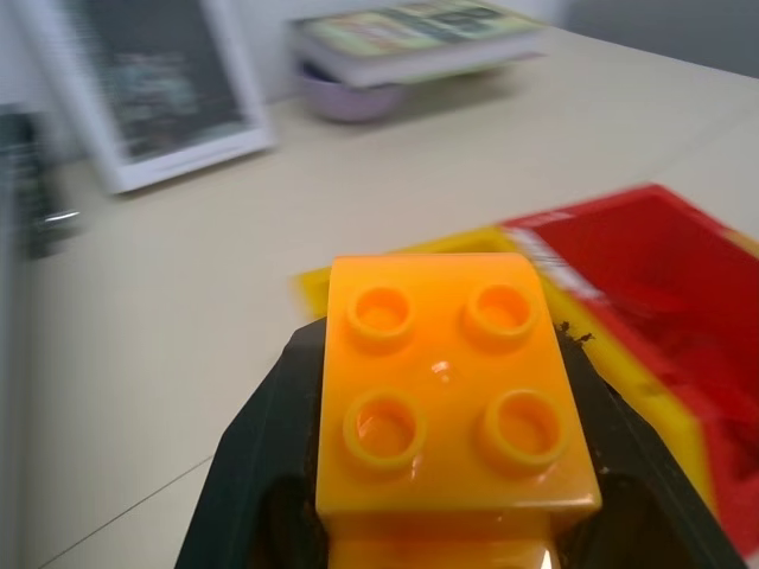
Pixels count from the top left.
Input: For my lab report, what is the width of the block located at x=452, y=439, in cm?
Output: Best guess: 3.4 cm.
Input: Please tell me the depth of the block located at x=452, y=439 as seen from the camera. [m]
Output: Somewhere near 0.061 m.
